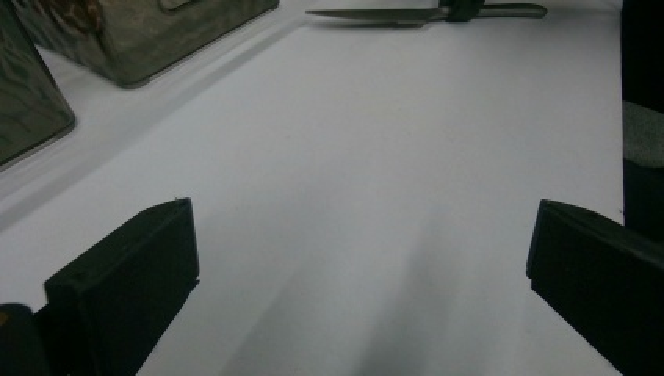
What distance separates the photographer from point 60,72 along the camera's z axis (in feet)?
0.648

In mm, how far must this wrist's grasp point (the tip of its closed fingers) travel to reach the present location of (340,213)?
44

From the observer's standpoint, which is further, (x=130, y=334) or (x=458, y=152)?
(x=458, y=152)

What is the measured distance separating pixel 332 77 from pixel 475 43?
0.433 ft

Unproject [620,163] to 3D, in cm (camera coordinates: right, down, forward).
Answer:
(17.1, -1.4, 19.8)

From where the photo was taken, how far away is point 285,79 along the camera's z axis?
21.5 cm

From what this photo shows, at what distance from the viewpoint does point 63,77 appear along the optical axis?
0.195 metres

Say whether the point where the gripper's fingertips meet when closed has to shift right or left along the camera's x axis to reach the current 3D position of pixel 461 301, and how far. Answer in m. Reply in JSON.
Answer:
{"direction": "right", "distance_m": 0.041}

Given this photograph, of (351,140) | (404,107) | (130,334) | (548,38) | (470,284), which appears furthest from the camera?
(548,38)

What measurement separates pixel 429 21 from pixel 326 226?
0.726ft

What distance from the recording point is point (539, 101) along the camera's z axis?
229mm

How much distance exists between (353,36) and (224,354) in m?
0.229

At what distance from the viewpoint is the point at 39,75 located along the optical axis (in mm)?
147

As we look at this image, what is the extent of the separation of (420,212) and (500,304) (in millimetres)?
50

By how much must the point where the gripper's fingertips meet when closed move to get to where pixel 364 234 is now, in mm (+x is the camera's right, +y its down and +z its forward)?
(4, 14, 38)

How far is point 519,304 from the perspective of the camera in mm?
136

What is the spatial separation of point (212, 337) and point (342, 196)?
80 mm

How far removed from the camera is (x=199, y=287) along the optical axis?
0.420 feet

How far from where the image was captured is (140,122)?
179 mm

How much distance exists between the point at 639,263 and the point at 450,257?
3.56 inches

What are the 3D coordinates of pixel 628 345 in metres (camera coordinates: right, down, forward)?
(0.054, 0.029, 0.061)

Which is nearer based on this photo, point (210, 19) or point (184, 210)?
point (184, 210)

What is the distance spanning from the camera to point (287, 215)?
15.2cm

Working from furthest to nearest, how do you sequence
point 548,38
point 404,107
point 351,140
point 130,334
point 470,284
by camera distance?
point 548,38
point 404,107
point 351,140
point 470,284
point 130,334

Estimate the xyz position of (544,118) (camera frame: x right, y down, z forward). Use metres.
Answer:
(0.138, -0.045, 0.217)

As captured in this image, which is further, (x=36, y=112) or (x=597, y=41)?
(x=597, y=41)

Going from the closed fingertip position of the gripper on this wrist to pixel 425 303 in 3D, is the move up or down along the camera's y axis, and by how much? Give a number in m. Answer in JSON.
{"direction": "down", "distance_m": 0.039}
